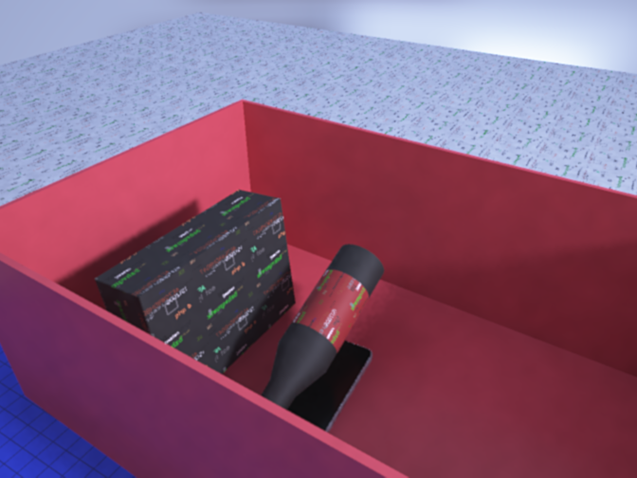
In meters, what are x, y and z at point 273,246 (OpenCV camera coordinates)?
(-0.054, 0.009, 0.639)

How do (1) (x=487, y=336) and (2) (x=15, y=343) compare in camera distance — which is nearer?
(2) (x=15, y=343)

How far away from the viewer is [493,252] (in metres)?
0.635

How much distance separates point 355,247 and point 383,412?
0.184 metres

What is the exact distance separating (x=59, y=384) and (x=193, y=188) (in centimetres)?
30.1

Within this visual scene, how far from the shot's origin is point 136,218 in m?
0.648

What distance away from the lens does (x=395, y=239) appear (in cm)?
70.9

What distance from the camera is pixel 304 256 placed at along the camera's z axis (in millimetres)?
808

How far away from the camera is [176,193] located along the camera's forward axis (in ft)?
2.269

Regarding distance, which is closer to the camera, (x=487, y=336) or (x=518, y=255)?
(x=518, y=255)

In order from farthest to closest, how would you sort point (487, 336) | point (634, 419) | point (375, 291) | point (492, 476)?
point (375, 291), point (487, 336), point (634, 419), point (492, 476)

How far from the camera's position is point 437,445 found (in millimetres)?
537

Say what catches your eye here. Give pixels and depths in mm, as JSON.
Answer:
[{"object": "box", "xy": [209, 281], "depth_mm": 557}, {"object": "bottle", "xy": [322, 323], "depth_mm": 562}]

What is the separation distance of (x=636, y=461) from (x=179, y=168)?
602mm

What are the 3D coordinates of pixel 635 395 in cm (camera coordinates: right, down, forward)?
(35.3, 17.4, 58.5)

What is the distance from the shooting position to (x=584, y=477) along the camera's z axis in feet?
1.659

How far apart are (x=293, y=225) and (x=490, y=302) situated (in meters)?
0.307

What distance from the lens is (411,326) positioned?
0.680 m
